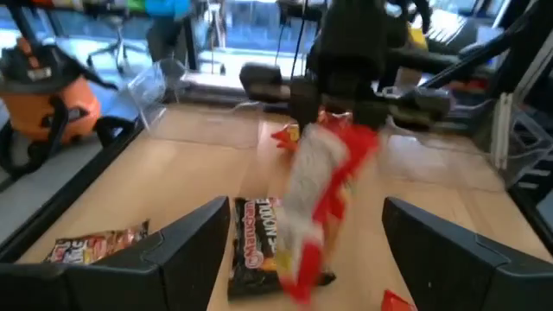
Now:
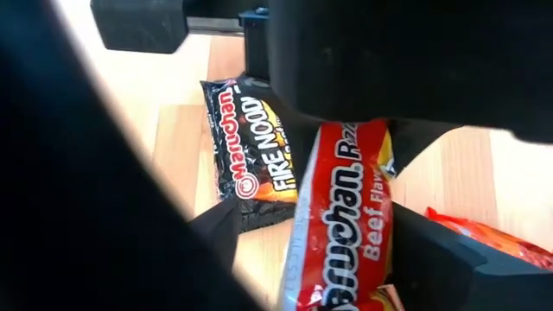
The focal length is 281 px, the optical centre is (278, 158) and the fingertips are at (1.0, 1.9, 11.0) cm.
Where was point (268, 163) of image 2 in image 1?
[271, 245]
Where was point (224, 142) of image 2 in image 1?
[243, 231]
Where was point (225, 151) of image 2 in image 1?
[242, 238]
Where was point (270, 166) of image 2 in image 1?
[272, 246]
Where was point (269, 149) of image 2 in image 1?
[273, 235]
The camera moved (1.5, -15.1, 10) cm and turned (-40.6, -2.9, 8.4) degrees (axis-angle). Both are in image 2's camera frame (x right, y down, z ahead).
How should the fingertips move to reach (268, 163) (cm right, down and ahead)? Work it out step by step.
Match in image 1: (271, 245)
Lens distortion: small
Without the rotation = (271, 245) rotated by (40.6, 2.9, -8.4) degrees = (283, 36)
Parallax in y = 36 - 163 = -127 px
Pixels from centre = 36 - 158 = -122 px
Depth = (focal length × move down - pixels from centre × move ahead) / parallax = (281 × (-15.1) - (-122) × 10) / (-127) = (-4243.1 - (-1220)) / (-127) = -3023.1 / (-127) = 23.8 cm
Right of the camera = (x - centre x) × depth / focal length = (268 - 278) × 23.8 / 281 = -0.8 cm
Down from the camera = (y - centre y) × depth / focal length = (163 - 158) × 23.8 / 281 = 0.4 cm
Offset = (right, down, depth) - fingertips = (-0.8, 0.4, 23.8) - (1.0, 1.9, 11.0) = (-1.8, -1.5, 12.8) cm
Between the fingers? no
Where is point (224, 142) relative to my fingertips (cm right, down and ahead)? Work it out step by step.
Match in image 1: (243, 231)
Lens distortion: small
Without the rotation = (243, 231) rotated by (40.6, 2.9, -8.4) degrees = (252, 25)
Parallax in y = 25 - 142 = -117 px
Pixels from centre = 25 - 158 = -133 px
Depth = (focal length × move down - pixels from centre × move ahead) / parallax = (281 × (-15.1) - (-133) × 10) / (-117) = (-4243.1 - (-1330)) / (-117) = -2913.1 / (-117) = 24.9 cm
Right of the camera = (x - centre x) × depth / focal length = (224 - 278) × 24.9 / 281 = -4.8 cm
Down from the camera = (y - centre y) × depth / focal length = (142 - 158) × 24.9 / 281 = -1.4 cm
Offset = (right, down, depth) - fingertips = (-4.8, -1.4, 24.9) - (1.0, 1.9, 11.0) = (-5.8, -3.3, 13.9) cm
Between the fingers? no
